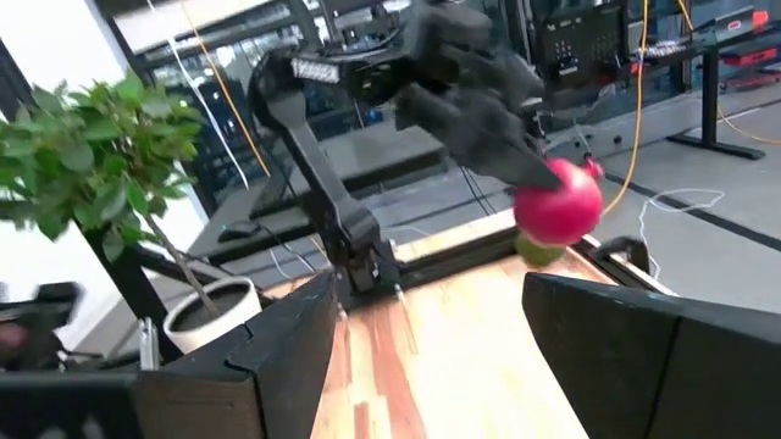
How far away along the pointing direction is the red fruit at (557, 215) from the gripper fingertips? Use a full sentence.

Along where the gripper points, the separation between its tips and the red fruit at (557, 215) is 9.5 in.

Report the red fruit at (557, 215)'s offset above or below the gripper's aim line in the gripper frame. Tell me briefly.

You'd move 2.6 in down.

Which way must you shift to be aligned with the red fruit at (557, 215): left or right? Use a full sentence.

Relative to my fingers, the red fruit at (557, 215) is on my right.

